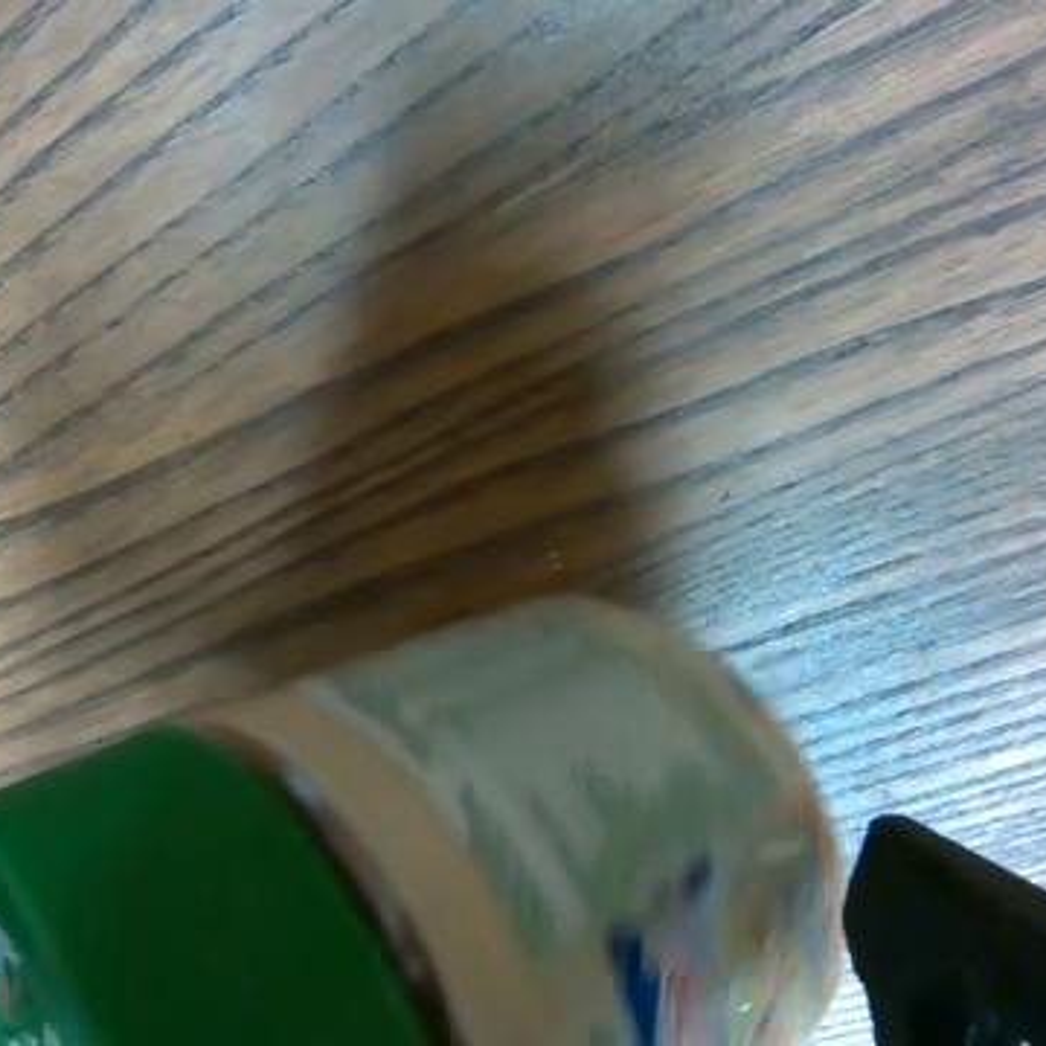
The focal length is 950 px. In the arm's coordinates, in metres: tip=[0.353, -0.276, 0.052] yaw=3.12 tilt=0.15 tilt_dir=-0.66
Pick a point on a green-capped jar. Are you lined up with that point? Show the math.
Green-capped jar: pixel (411, 829)
Going straight down, the gripper lands at: (375, 859)
Gap right in the picture ≈ 0.004 m
Gap up in the picture ≈ 0.007 m
Picture right, in the arm's axes = (cos(yaw), sin(yaw)) = (cos(3.12), sin(3.12)) = (-1.000, 0.022)
Picture up, in the arm's axes = (-sin(yaw), cos(yaw)) = (-0.022, -1.000)
Move = gap right × picture right + gap up × picture up = 0.004 × (-1.000, 0.022) + 0.007 × (-0.022, -1.000) = (-0.004, -0.007) m
Goal = tip + move = (0.353, -0.276) + (-0.004, -0.007) = (0.349, -0.283) m
Length of the move = √((-0.004)² + (-0.007)²) = 0.008 m
Lined up (within 0.02 m)? 0.008 < 0.02, so yes
